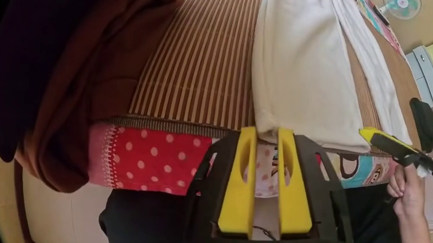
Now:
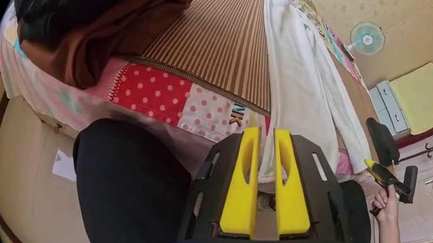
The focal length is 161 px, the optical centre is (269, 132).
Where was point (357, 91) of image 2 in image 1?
[397, 63]
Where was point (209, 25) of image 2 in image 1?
[219, 22]
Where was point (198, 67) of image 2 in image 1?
[216, 107]
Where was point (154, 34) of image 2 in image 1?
[137, 68]
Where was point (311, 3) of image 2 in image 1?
out of view
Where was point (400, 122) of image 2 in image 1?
out of view
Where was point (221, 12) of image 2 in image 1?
out of view
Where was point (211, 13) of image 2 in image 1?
[219, 1]
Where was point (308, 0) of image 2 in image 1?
out of view
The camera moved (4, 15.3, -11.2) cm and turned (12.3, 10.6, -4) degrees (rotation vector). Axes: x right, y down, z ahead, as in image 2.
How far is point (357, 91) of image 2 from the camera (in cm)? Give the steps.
Same point in image 1: (397, 63)
Lens distortion: too large to triangulate
Depth by eye ≈ 136.9 cm
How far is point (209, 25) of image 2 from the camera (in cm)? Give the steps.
Same point in image 1: (219, 22)
Lens distortion: too large to triangulate
Depth by eye ≈ 40.4 cm
